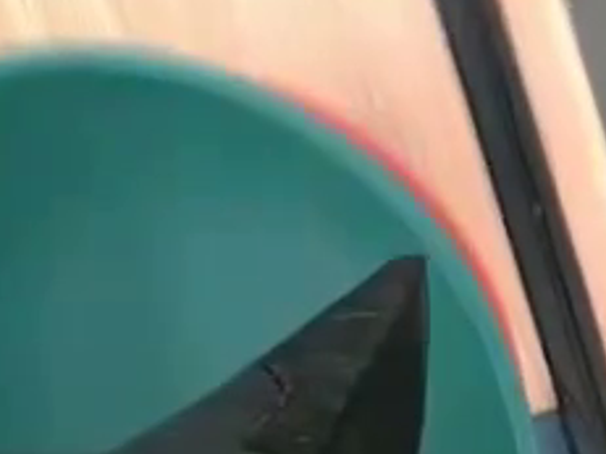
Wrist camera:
The spot at pixel x=17, y=43 vs the spot at pixel x=32, y=185, which is nearer the lens?
Answer: spot at pixel x=32, y=185
depth of the spot at pixel x=51, y=119
Answer in millimetres.
Answer: 172
How much distance separates the camera from the spot at pixel x=523, y=38? Answer in millimetres.
Answer: 268
Camera-to-spot at pixel x=19, y=206 range? Answer in millimetres.
Answer: 186
I need the actual distance from the spot at pixel x=470, y=253 to the spot at pixel x=32, y=185, not the on-screen one. Answer in millimetres.
Answer: 116
The spot at pixel x=17, y=43 from the spot at pixel x=19, y=206, distance? Answer in millimetres.
Answer: 73
i need the depth for the spot at pixel x=470, y=253
Answer in millimetres.
Answer: 239
